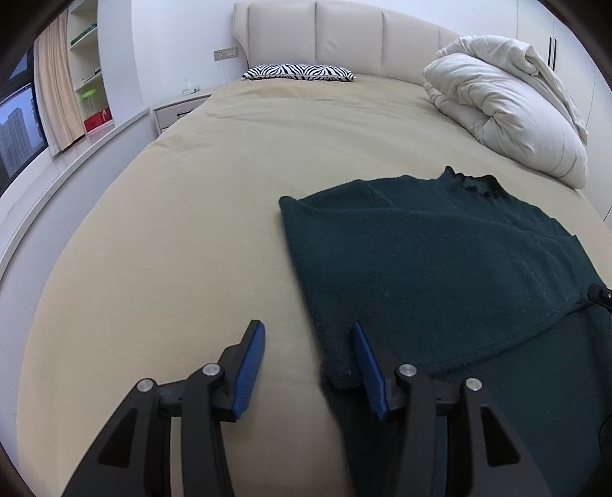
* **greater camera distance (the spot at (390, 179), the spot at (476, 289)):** spot at (390, 179)
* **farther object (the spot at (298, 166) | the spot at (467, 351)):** spot at (298, 166)
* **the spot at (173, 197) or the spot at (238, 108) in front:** spot at (173, 197)
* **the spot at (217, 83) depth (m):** 1.27
